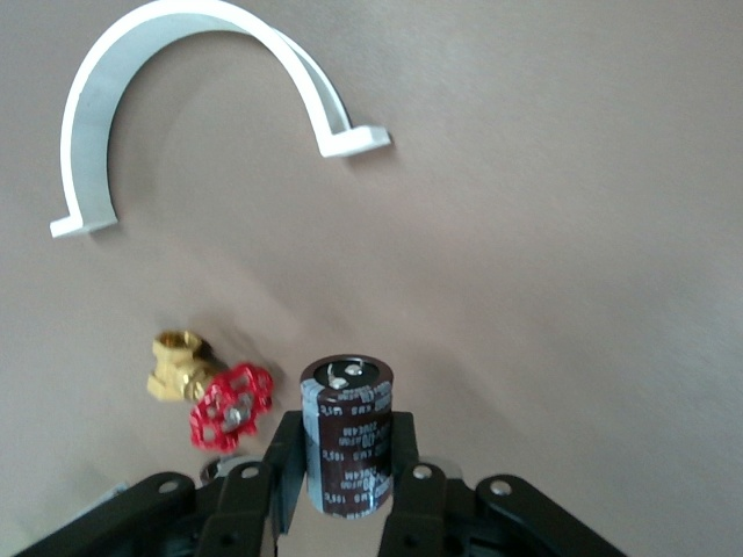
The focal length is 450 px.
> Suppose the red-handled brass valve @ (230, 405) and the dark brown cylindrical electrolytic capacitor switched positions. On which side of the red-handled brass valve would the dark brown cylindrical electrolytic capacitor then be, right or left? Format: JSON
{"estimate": "left"}
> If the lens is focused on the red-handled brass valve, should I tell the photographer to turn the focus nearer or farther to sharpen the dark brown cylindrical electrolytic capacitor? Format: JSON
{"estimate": "nearer"}
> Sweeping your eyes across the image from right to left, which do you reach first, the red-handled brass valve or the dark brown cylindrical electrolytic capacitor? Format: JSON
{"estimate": "the dark brown cylindrical electrolytic capacitor"}
